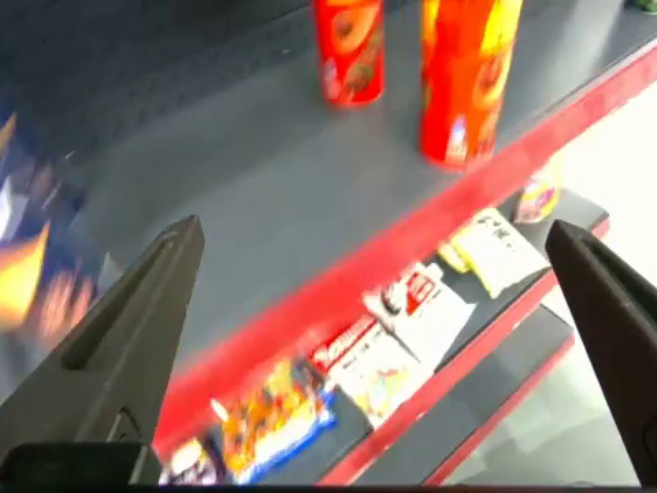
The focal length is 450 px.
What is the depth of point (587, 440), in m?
1.092
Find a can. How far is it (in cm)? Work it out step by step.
Location: (342, 67)
Opposite edges: (320, 53), (382, 52)
Apparent span = √((382 - 320)² + (53 - 52)²) = 62 px
Real span ≈ 6.2 cm
Depth = focal length × real span / apparent span = 450 × 6.2 / 62 = 45.0 cm
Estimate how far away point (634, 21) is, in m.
0.527
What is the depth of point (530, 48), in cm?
50.9
